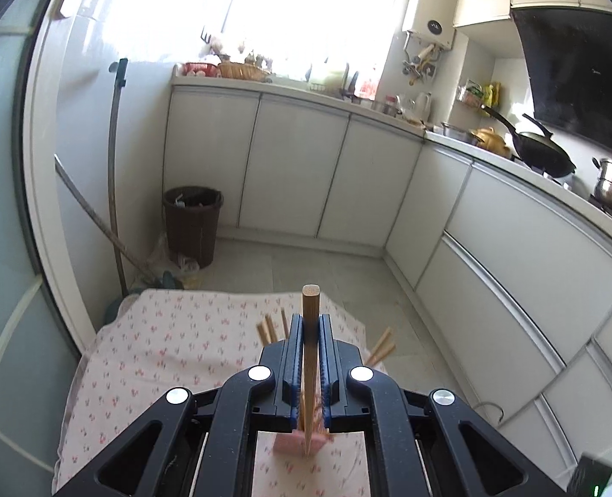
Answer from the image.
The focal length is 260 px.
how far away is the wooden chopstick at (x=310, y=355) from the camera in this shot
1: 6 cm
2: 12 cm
2
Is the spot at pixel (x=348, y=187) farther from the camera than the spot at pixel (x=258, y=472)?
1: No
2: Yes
2
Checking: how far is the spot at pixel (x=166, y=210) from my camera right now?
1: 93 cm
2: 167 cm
1
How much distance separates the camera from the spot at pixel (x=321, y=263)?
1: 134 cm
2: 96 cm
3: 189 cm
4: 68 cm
1
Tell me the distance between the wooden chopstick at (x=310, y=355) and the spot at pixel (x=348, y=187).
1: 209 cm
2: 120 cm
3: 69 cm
2
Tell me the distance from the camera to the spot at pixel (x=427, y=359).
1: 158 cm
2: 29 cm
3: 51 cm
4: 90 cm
4
